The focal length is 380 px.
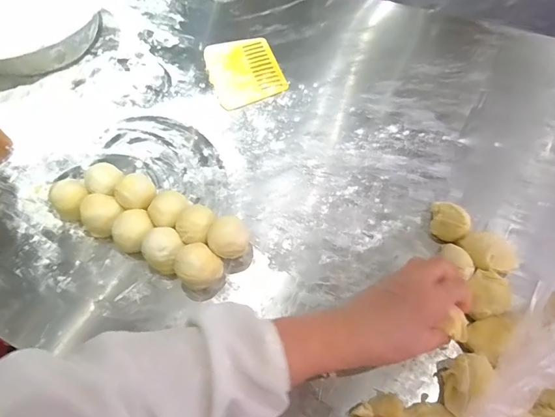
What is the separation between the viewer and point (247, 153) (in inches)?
21.74

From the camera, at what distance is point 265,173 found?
20.99 inches

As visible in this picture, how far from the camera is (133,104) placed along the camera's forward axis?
618 mm

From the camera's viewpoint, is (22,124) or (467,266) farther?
(22,124)

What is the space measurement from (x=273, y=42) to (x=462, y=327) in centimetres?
55.2

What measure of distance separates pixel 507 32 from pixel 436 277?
1.853 feet

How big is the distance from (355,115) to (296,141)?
0.105 m

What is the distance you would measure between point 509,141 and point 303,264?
35.9 centimetres

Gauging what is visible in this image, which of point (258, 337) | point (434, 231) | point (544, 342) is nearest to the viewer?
point (258, 337)

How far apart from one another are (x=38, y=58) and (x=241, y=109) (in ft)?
1.117

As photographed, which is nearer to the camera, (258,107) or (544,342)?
(544,342)

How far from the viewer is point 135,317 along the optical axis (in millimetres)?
452

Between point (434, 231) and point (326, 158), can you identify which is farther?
point (326, 158)

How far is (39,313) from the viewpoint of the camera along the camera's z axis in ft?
1.451

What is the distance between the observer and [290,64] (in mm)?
648

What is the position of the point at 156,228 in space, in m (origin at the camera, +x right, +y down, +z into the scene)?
(-0.145, 0.024, 0.452)

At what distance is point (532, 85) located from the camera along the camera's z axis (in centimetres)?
59.5

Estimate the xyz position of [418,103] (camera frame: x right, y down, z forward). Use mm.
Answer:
(225, -168, 601)

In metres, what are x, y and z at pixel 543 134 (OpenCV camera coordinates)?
(0.387, -0.107, 0.547)

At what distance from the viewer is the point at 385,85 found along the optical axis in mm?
623

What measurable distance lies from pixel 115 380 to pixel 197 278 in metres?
0.182

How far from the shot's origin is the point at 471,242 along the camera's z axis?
0.435 meters

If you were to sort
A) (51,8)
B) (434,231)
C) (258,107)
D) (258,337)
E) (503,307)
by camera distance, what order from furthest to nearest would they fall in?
(51,8) → (258,107) → (434,231) → (503,307) → (258,337)
